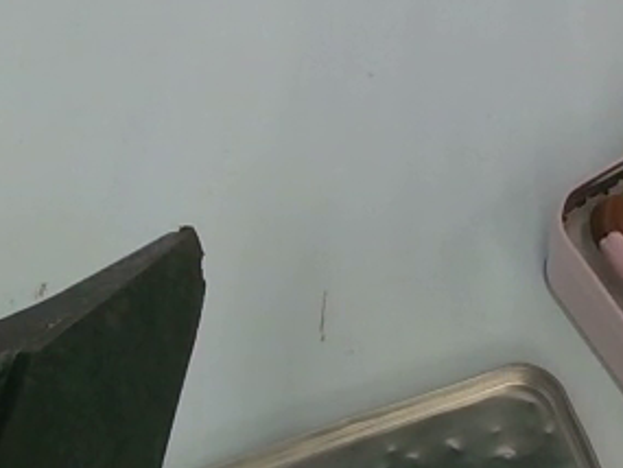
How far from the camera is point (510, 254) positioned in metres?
0.41

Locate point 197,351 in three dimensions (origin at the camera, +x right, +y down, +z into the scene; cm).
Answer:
(-5.0, 5.2, 41.1)

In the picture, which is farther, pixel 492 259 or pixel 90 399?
pixel 492 259

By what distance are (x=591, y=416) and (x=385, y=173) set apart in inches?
6.22

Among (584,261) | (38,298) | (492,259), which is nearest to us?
(584,261)

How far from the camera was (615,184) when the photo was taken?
379mm

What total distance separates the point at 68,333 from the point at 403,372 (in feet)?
0.97

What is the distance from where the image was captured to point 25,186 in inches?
18.59

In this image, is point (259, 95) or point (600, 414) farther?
point (259, 95)

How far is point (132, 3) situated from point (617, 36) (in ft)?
0.95

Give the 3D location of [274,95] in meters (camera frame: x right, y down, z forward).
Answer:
(-0.020, -0.077, 0.477)

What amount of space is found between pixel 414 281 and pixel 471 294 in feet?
0.09

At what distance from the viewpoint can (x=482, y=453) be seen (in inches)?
14.32

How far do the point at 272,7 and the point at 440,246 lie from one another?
0.19m

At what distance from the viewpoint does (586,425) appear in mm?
364

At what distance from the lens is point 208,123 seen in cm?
47.5

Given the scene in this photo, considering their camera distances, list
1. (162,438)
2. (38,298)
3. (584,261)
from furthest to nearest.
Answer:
(38,298)
(584,261)
(162,438)

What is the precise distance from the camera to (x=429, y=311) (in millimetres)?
401

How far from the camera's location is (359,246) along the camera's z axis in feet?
1.39

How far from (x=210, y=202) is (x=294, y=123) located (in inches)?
2.41

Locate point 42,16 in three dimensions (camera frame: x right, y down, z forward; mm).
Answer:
(-159, -131, 533)

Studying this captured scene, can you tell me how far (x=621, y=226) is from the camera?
1.198 feet
